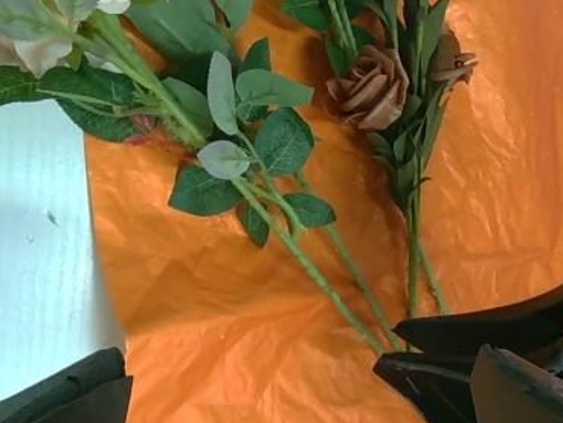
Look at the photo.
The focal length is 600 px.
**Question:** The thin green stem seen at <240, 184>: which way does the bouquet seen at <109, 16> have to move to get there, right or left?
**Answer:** Right.

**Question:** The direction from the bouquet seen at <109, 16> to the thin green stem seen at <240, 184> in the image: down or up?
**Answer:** Down.

